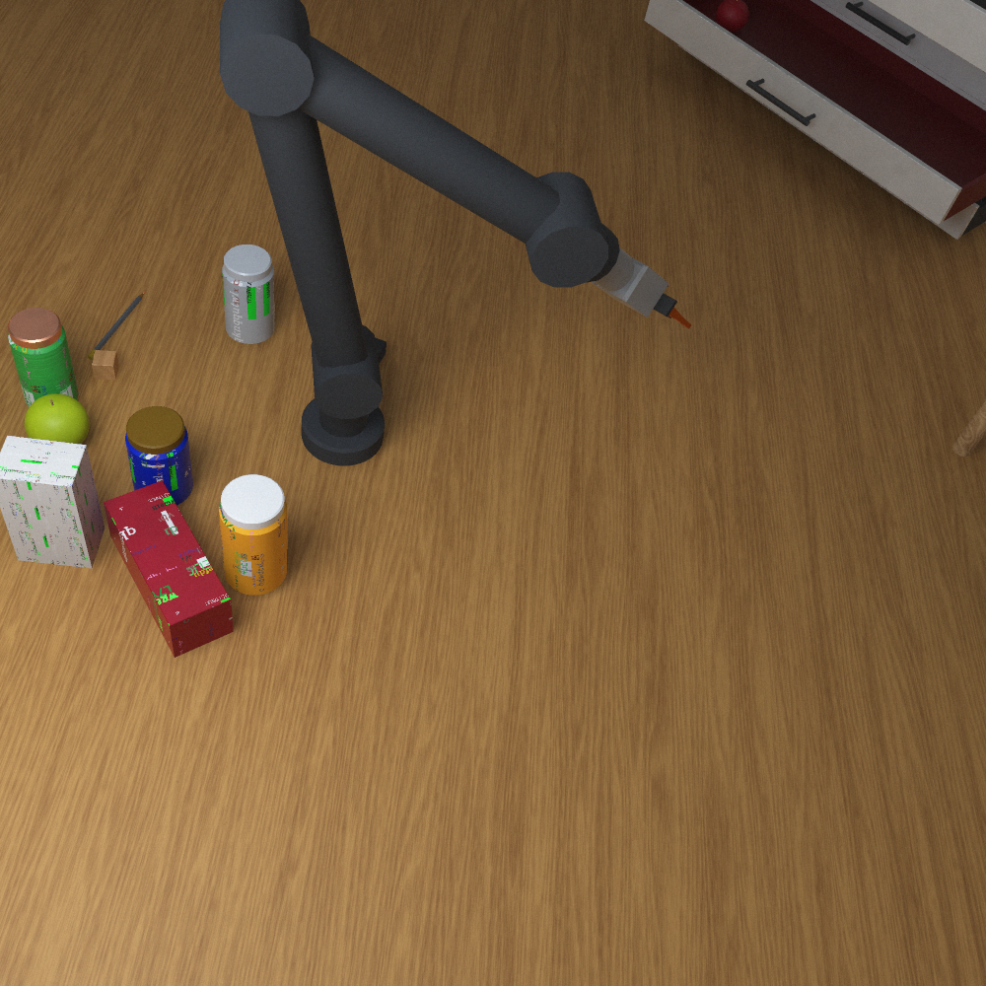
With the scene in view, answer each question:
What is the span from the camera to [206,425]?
57.75 inches

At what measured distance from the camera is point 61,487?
1.184m

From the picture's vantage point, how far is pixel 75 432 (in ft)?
4.488

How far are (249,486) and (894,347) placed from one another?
110.1 centimetres

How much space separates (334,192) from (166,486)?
0.693 m

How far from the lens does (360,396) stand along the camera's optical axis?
136.6cm

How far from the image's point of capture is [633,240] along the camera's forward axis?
6.064 feet

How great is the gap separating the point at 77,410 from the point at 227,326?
0.883 feet

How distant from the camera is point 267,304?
1522mm

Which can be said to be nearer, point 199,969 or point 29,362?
point 199,969

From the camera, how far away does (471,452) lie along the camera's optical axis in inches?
59.34

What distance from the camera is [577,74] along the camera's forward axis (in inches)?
84.32

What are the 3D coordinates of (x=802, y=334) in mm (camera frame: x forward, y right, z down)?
(1762, 499, -255)

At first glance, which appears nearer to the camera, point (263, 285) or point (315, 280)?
point (315, 280)

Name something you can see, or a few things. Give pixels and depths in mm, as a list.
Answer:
- box (169, 568): 1240 mm

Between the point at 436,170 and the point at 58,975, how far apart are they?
85.8cm

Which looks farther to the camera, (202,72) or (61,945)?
(202,72)

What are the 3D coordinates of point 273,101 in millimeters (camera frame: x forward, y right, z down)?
(1025, -206, -368)
